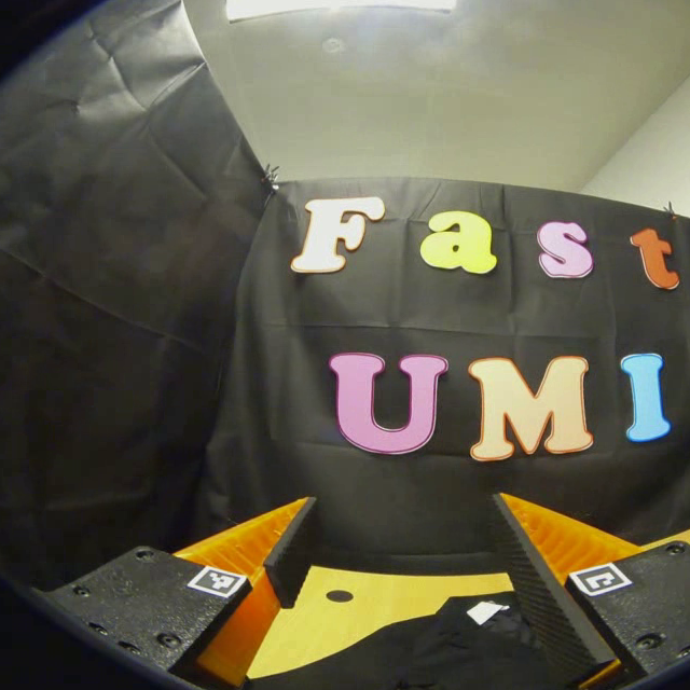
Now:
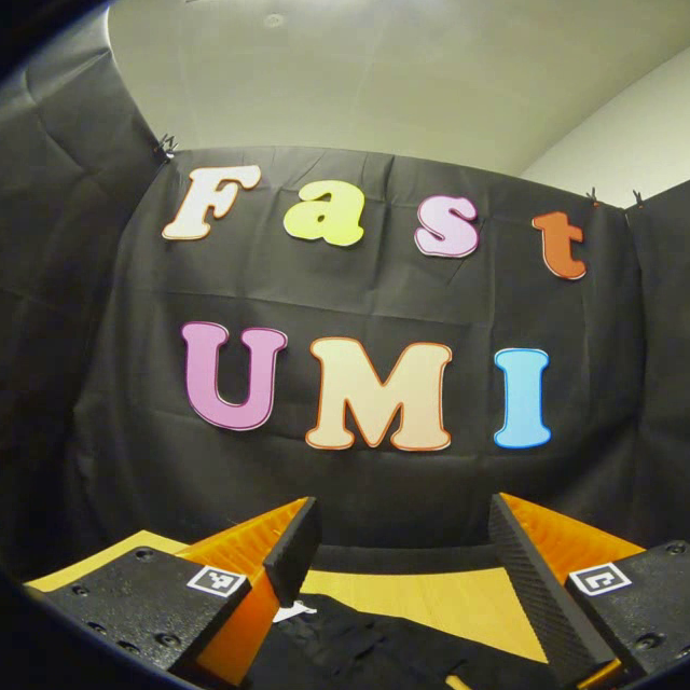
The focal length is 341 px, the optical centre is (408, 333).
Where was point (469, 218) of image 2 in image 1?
[581, 241]
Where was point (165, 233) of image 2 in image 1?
[294, 266]
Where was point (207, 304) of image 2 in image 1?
[356, 335]
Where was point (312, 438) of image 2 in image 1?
[476, 452]
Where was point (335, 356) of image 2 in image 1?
[492, 375]
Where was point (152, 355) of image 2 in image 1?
[292, 388]
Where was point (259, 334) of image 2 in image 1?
[418, 361]
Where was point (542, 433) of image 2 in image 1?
[664, 426]
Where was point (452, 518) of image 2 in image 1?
[595, 510]
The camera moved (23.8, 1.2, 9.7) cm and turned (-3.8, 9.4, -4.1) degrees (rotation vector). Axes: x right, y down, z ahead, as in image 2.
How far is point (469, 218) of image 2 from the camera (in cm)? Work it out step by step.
Match in image 1: (581, 241)
Lens distortion: too large to triangulate
Estimated depth ≈ 92.7 cm
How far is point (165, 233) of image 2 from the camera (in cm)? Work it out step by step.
Match in image 1: (294, 266)
Lens distortion: too large to triangulate
Estimated depth ≈ 80.5 cm
